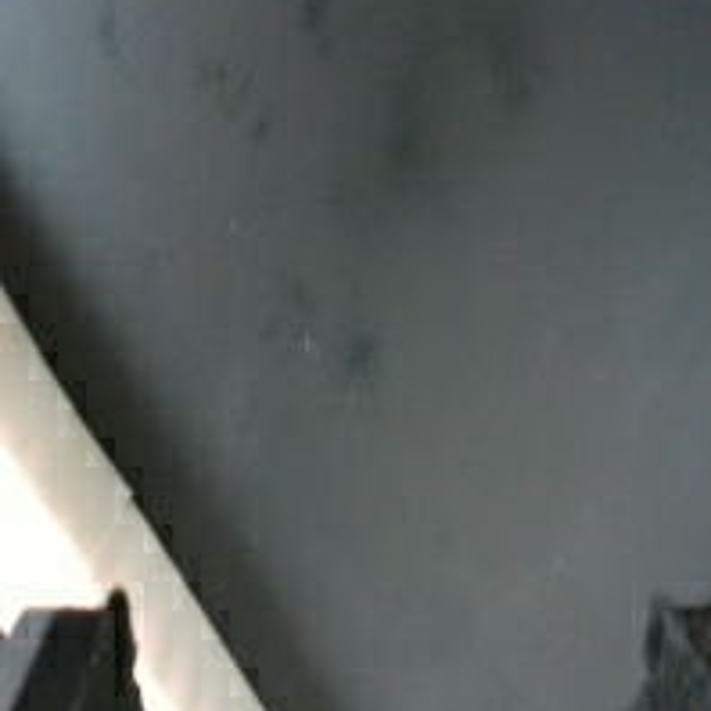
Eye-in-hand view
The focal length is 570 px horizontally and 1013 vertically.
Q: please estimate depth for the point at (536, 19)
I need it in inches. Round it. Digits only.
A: 6
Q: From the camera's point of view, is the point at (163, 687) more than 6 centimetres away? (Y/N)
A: Y
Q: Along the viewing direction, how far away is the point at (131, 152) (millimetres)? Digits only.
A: 156
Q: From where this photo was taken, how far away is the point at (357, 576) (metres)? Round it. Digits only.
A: 0.17
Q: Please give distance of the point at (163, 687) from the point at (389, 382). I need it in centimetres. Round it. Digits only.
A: 7
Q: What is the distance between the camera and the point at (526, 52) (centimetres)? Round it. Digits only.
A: 15
